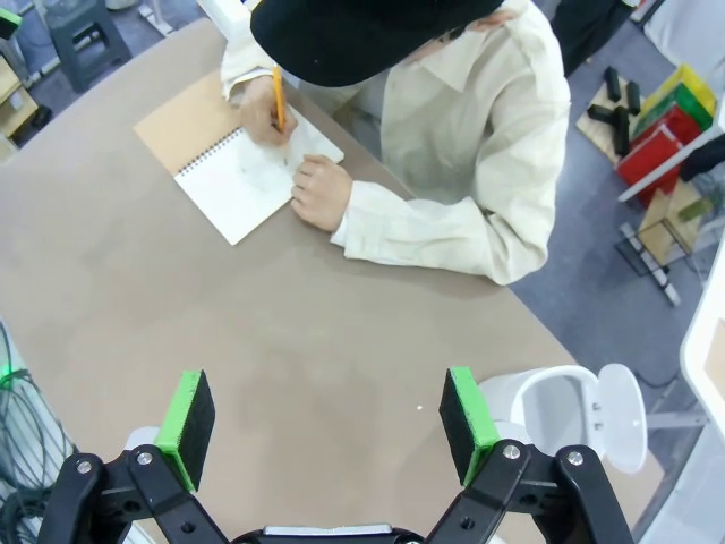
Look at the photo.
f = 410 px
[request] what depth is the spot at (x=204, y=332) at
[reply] 496 mm
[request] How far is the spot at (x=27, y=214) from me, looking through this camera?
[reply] 495 mm
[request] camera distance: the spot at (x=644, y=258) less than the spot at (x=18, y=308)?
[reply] Nope
